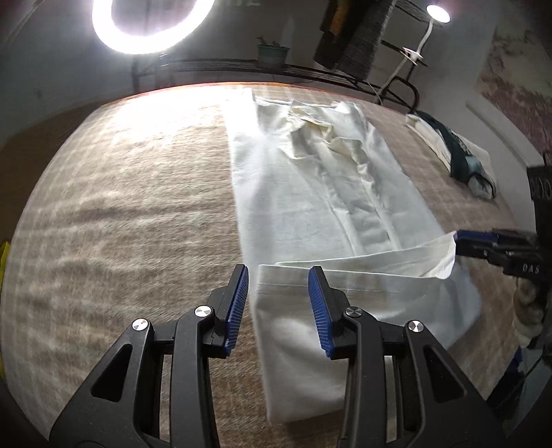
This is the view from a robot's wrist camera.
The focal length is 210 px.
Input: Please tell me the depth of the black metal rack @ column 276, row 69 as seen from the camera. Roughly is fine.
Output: approximately 778 millimeters
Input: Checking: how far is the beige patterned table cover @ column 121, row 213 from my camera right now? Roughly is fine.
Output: approximately 159 millimeters
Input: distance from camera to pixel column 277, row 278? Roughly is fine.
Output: approximately 145 millimeters
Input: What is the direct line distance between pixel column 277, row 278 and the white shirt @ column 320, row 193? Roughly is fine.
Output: approximately 98 millimeters
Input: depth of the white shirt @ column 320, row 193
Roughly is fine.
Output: approximately 204 millimeters
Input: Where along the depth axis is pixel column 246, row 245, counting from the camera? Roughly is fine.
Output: approximately 161 millimeters
